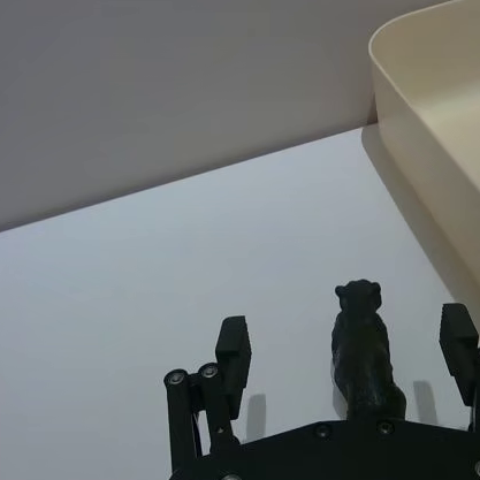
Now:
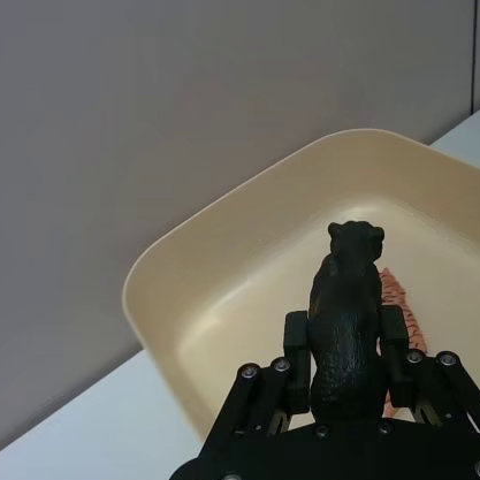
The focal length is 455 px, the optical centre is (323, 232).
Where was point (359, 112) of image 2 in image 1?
out of view
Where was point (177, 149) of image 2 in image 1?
out of view
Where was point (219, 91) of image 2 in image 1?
out of view
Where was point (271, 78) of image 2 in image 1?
out of view
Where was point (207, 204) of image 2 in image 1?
out of view
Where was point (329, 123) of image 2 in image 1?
out of view
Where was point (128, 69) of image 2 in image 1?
out of view
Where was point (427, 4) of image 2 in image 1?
out of view
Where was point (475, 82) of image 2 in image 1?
out of view
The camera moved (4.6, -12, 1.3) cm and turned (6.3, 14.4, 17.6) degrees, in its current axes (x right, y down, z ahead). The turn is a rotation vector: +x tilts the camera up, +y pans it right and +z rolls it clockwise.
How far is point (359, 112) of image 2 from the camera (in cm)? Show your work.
Match in image 1: out of view, so can't triangulate
Estimated depth: about 41.8 cm
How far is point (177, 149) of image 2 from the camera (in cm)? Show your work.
Match in image 1: out of view, so can't triangulate
Estimated depth: about 30.4 cm
